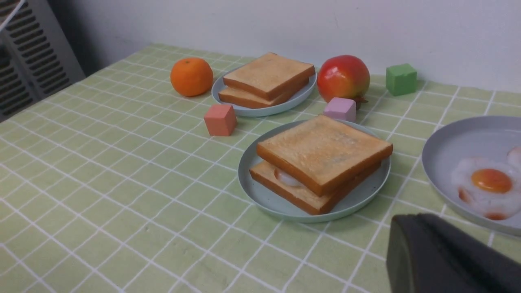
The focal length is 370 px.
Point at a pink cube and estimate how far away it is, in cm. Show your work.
Position in the image: (340, 108)
Opposite edges: (326, 105), (355, 111)
Size in the image = √((355 − 326)² + (111 − 105)²) = 30 px
Actual size ≈ 4.2 cm
Distance = focal length × actual size / size in the image = 370 × 4.2 / 30 = 51.8 cm
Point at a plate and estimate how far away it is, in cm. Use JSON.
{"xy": [272, 204], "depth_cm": 43.6}
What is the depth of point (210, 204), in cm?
45.7
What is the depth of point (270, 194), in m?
0.449
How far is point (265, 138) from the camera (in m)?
0.521
